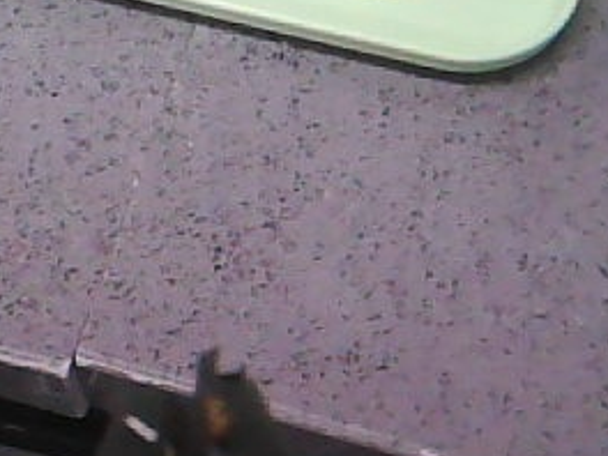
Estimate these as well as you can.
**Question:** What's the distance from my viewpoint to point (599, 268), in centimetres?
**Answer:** about 32.4 cm

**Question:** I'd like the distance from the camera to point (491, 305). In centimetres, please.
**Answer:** about 31.7 cm

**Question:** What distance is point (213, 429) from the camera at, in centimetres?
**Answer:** about 10.2 cm

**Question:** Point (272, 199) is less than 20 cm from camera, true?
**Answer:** no

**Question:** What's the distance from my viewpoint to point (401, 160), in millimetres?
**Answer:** about 336 mm

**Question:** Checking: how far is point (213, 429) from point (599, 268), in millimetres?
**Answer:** about 239 mm

